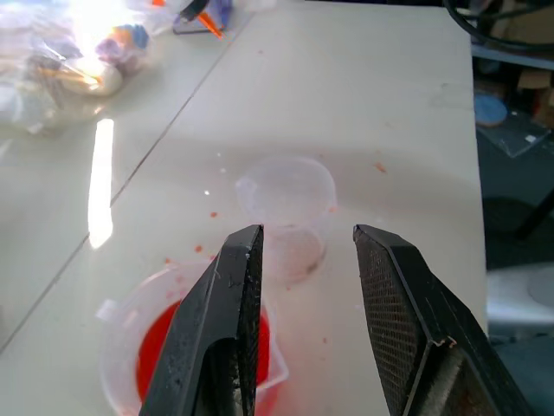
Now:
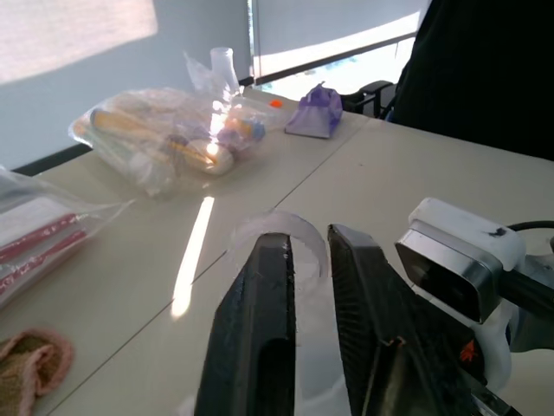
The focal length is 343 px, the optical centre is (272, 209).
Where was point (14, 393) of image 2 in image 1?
out of view
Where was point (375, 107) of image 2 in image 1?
out of view
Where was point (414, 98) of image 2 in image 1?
out of view
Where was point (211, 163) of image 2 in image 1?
[95, 83]
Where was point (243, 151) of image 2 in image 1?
[129, 61]
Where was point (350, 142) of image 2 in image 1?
[246, 30]
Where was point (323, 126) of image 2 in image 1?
[213, 17]
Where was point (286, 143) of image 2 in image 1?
[178, 45]
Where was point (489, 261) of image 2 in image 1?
moved
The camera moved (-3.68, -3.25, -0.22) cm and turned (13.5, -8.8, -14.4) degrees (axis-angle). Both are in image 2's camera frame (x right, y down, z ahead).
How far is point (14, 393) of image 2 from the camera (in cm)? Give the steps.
Same point in image 1: out of view, so can't triangulate
Depth by eye ≈ 28.4 cm
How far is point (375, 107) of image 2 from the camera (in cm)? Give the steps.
Same point in image 1: out of view, so can't triangulate
Depth by eye ≈ 122.2 cm
